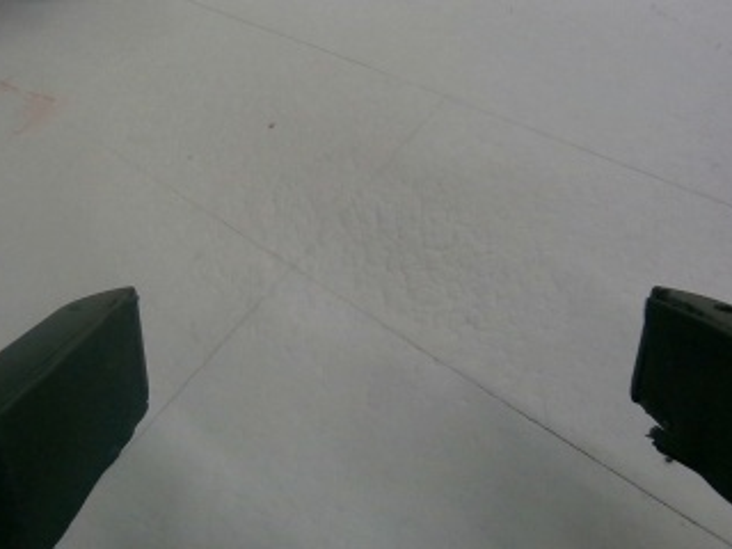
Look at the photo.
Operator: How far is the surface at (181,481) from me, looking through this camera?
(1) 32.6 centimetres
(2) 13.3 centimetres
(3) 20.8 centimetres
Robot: (2) 13.3 centimetres
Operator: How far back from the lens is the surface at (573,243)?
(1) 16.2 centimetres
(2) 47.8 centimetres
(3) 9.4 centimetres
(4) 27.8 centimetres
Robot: (1) 16.2 centimetres
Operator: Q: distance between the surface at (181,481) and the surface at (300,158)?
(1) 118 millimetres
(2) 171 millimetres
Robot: (1) 118 millimetres
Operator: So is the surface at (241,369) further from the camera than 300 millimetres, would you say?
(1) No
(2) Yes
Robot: (1) No
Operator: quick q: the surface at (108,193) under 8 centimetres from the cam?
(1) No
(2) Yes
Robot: (1) No
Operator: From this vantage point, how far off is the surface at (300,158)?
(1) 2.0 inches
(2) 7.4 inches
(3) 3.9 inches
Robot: (2) 7.4 inches
